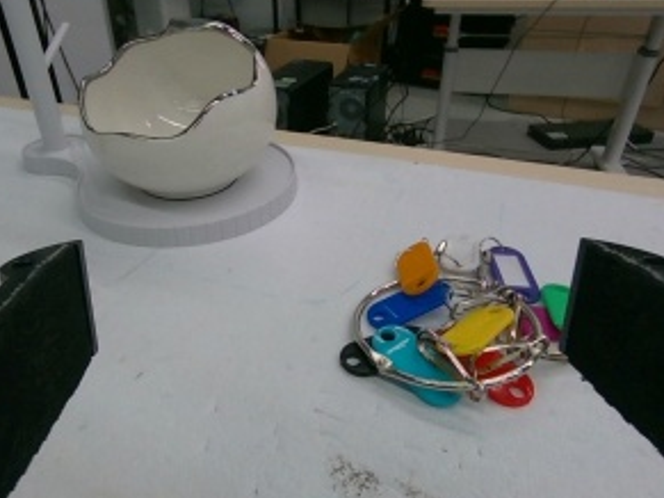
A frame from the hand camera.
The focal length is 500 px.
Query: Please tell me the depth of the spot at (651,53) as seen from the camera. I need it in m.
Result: 1.594
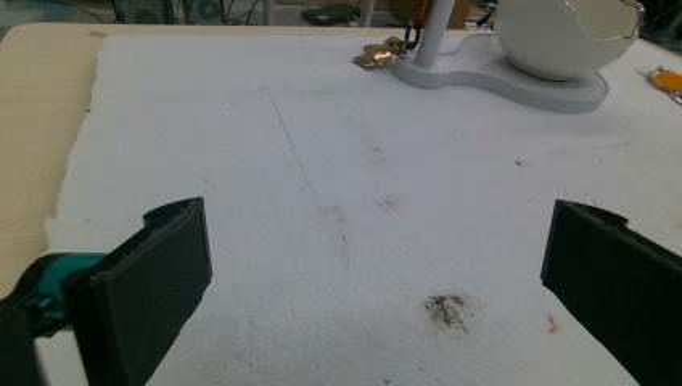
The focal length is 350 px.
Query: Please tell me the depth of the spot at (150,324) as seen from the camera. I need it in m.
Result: 0.062
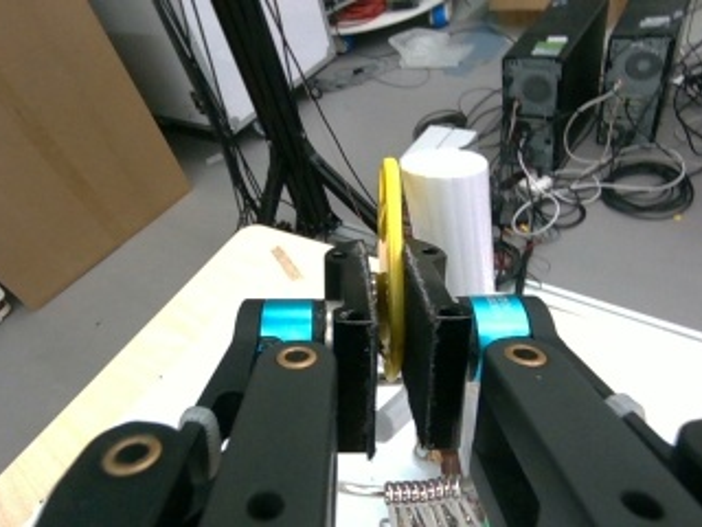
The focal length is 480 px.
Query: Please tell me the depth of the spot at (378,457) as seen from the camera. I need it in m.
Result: 0.330
